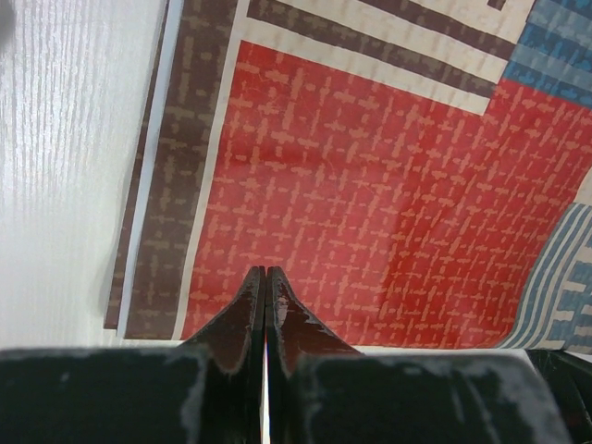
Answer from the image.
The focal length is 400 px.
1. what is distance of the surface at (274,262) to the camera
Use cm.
21.9
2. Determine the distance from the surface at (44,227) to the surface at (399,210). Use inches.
7.1
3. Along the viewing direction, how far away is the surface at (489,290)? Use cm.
29.1
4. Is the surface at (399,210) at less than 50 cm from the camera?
yes
